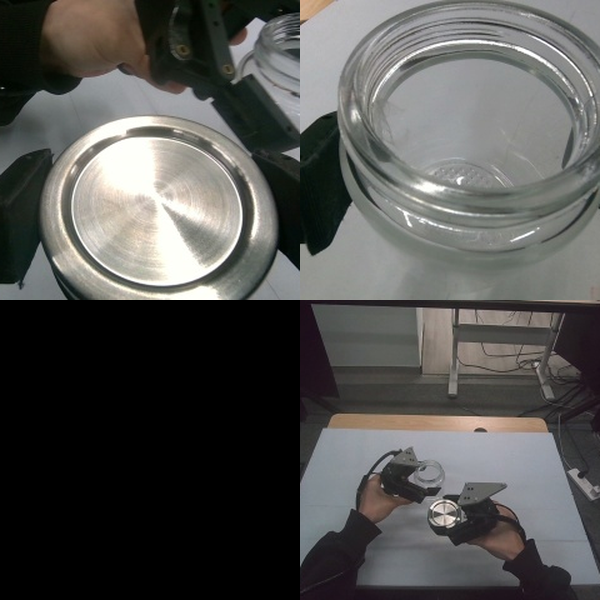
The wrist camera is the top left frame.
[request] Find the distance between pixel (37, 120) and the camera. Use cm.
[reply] About 32.3 centimetres.
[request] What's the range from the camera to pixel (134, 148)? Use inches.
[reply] Close to 3.3 inches.
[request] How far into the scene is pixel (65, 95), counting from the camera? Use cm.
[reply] Looks like 35.6 centimetres.
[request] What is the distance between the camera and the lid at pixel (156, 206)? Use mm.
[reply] Looks like 74 millimetres.
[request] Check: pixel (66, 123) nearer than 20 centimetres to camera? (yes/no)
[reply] No.
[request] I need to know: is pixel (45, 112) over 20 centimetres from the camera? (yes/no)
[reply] Yes.
